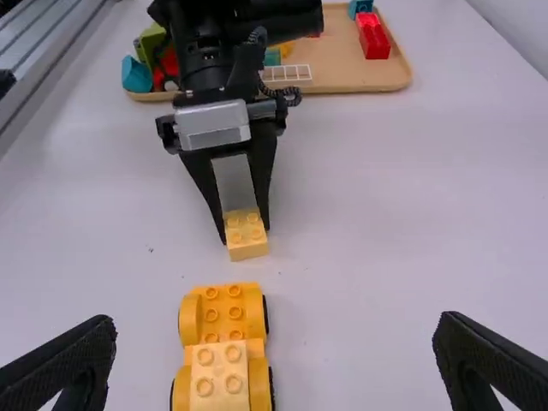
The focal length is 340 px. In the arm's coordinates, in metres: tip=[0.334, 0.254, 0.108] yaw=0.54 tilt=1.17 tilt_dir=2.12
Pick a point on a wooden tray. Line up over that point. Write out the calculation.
Wooden tray: at (339, 66)
Where the gripper would land: below the image
Offset right in the image ≈ 0.087 m
Offset up in the image ≈ 0.423 m
Image right, in the arm's axes = (cos(yaw), sin(yaw)) = (cos(0.54), sin(0.54)) = (0.858, 0.514)
Image up, in the arm's axes = (-sin(yaw), cos(yaw)) = (-0.514, 0.858)
Move = offset right × image right + offset up × image up = 0.087 × (0.858, 0.514) + 0.423 × (-0.514, 0.858) = (-0.143, 0.408) m
Goal = tip + move = (0.334, 0.254) + (-0.143, 0.408) = (0.191, 0.662) m
Distance to move = √((-0.143)² + 0.408²) = 0.432 m
Lined up already (within 0.02 m)? 0.432 ≥ 0.02, so no
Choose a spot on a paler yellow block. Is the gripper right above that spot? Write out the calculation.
Paler yellow block: at (244, 227)
Where the gripper would land: below the image
Offset right in the image ≈ -0.029 m
Offset up in the image ≈ 0.136 m
Image right, in the arm's axes = (cos(yaw), sin(yaw)) = (cos(0.54), sin(0.54)) = (0.858, 0.514)
Image up, in the arm's axes = (-sin(yaw), cos(yaw)) = (-0.514, 0.858)
Move = offset right × image right + offset up × image up = -0.029 × (0.858, 0.514) + 0.136 × (-0.514, 0.858) = (-0.095, 0.102) m
Goal = tip + move = (0.334, 0.254) + (-0.095, 0.102) = (0.239, 0.356) m
Distance to move = √((-0.095)² + 0.102²) = 0.139 m
Lined up (within 0.02 m)? 0.139 ≥ 0.02, so no
